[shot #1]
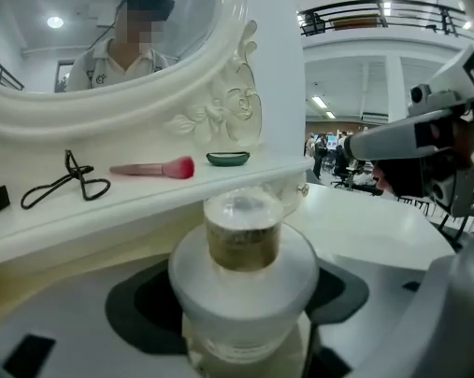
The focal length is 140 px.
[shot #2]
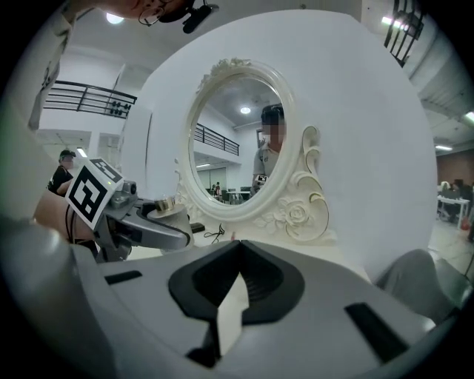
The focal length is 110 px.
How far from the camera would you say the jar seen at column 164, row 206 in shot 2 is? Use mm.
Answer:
156 millimetres
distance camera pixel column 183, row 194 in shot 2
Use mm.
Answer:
513 millimetres
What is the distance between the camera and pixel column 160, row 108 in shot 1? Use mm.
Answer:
146 millimetres
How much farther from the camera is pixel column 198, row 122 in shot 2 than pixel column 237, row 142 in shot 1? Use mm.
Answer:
236 millimetres
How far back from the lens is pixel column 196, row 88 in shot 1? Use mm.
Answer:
171 millimetres
